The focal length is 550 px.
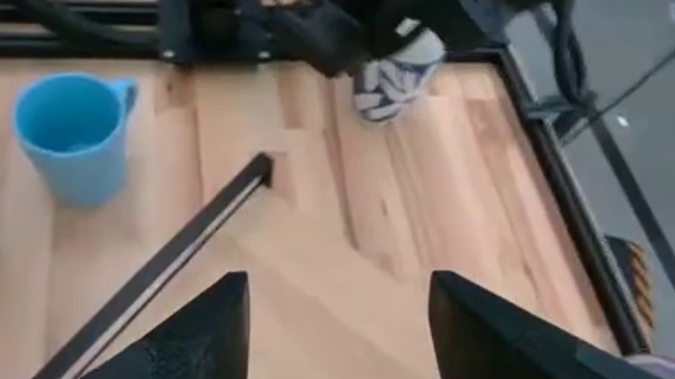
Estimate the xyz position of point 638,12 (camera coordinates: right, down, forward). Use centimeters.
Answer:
(129.9, -76.8, 250.4)

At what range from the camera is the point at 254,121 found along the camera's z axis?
599 millimetres

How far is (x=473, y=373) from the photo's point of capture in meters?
0.09

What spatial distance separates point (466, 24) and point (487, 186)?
318 millimetres

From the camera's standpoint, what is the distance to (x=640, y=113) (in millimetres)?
2140

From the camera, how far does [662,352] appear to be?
159.6cm

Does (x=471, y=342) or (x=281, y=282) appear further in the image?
(x=281, y=282)

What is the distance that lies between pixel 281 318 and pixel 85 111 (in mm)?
279

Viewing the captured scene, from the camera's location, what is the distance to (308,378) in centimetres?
32.7

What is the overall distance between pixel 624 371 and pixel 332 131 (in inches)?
21.97

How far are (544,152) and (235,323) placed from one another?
63.4 cm

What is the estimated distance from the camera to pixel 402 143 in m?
0.63

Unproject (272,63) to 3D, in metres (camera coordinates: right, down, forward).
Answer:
(-0.078, -0.149, 0.651)

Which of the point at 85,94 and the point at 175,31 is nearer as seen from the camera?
the point at 85,94

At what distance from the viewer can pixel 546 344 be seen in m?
0.07

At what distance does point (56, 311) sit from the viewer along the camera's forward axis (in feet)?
1.45

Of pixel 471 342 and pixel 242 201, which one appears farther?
pixel 242 201

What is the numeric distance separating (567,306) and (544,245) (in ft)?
0.22

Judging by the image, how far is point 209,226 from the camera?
339 millimetres

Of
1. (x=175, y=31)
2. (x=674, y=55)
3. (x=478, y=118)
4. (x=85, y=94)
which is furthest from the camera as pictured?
(x=674, y=55)

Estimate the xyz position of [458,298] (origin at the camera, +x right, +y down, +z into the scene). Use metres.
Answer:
(0.020, 0.018, 0.093)

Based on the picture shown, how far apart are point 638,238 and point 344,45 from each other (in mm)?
1757

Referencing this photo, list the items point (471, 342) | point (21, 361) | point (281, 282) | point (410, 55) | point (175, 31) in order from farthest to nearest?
1. point (175, 31)
2. point (410, 55)
3. point (21, 361)
4. point (281, 282)
5. point (471, 342)
